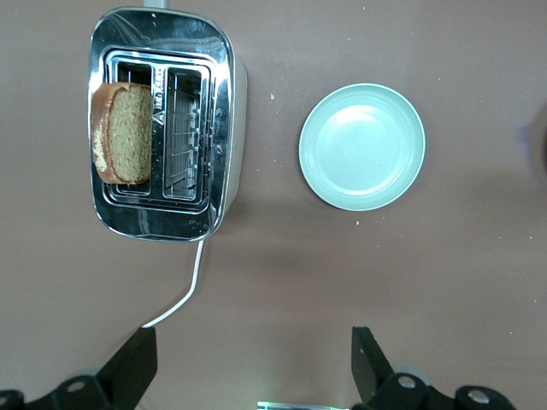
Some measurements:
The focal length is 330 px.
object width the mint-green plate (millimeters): 197
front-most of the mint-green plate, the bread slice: bread slice
